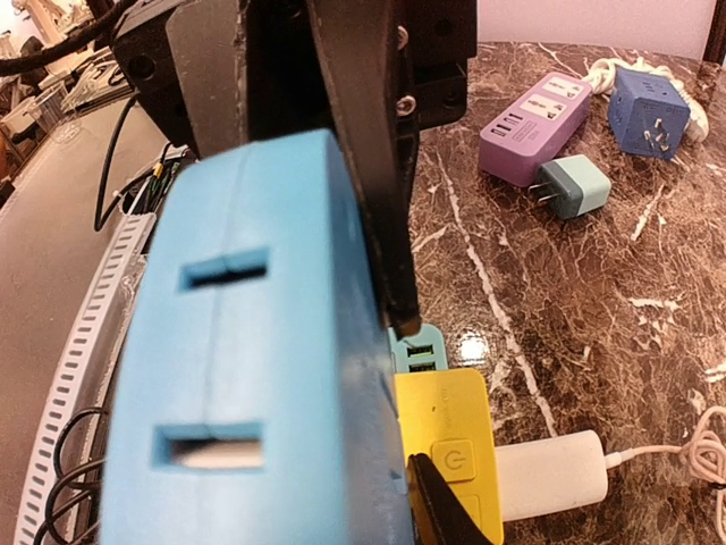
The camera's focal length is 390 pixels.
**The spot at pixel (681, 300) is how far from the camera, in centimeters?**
19.6

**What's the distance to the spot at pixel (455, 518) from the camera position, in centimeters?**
6.3

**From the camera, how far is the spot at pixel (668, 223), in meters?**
0.232

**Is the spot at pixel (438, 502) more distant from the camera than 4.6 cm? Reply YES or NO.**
YES

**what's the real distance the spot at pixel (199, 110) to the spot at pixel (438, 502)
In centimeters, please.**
8.8

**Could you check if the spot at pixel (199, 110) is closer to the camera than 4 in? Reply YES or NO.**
YES

